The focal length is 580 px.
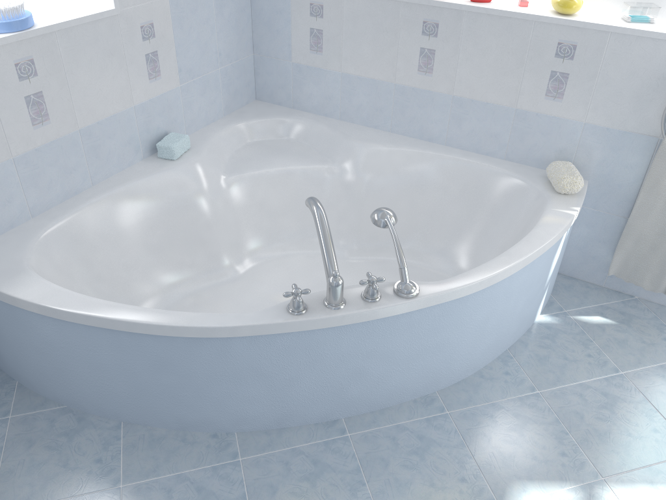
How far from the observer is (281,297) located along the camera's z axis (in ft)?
7.39

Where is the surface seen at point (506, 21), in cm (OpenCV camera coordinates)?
(62, -82, 207)

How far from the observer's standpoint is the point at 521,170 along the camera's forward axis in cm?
227

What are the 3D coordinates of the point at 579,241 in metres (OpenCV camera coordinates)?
(1.00, -0.04, 2.35)

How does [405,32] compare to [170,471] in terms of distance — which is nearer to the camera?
[170,471]

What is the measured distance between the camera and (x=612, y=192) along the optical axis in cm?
219

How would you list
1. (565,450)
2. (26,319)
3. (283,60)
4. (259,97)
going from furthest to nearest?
(259,97), (283,60), (565,450), (26,319)

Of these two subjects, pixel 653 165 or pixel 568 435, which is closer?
pixel 568 435

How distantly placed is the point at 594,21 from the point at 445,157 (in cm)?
71

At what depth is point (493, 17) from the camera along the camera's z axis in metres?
2.08

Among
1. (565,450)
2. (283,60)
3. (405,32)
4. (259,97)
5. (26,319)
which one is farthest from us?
(259,97)

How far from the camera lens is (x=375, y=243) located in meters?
2.48

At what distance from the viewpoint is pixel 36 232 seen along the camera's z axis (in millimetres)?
1831

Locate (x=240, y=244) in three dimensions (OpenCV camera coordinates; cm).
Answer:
(-39, -2, 240)

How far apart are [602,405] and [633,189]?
0.81 m

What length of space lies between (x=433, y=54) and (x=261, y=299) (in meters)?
1.17

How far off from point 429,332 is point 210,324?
0.65 metres

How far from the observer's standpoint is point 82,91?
1.91 meters

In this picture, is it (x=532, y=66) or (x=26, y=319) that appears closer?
(x=26, y=319)

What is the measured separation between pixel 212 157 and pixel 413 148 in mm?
835

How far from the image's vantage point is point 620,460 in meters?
1.72

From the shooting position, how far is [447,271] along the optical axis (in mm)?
2391

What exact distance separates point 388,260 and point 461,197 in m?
0.40
